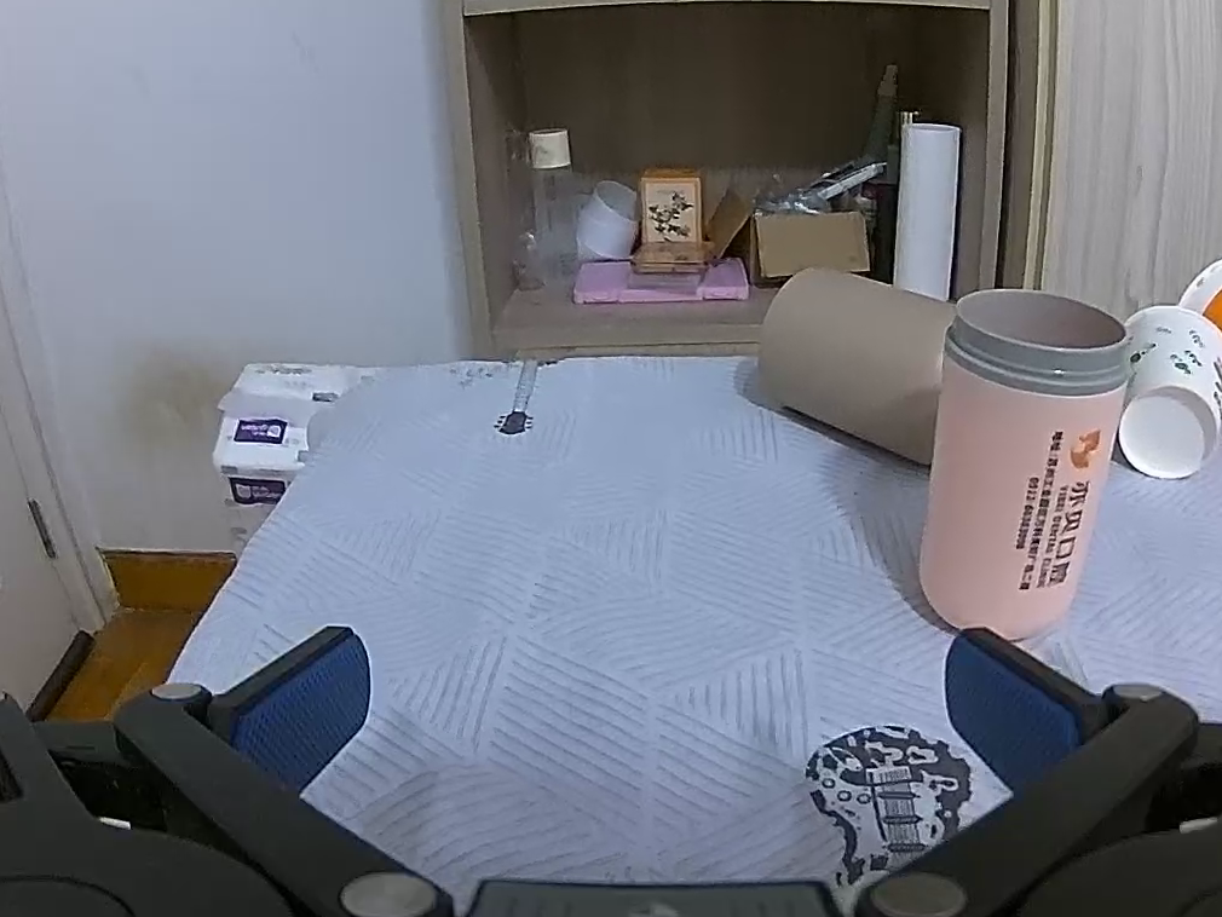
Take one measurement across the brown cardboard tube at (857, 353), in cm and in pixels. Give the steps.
Real size ≈ 7.3 cm
Edges: (835, 427), (880, 283)
Size in pixels = √((880 - 835)² + (427 - 283)²) = 151 px
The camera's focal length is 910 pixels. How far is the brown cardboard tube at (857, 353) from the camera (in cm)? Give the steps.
Depth = focal length · real size / size in pixels = 910 · 7.3 / 151 = 44.0 cm
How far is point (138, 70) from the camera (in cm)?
102.8
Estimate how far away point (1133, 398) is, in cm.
39.0
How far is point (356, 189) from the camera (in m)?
1.114
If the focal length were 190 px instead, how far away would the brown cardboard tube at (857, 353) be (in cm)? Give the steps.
Depth = focal length · real size / size in pixels = 190 · 7.3 / 151 = 9.2 cm
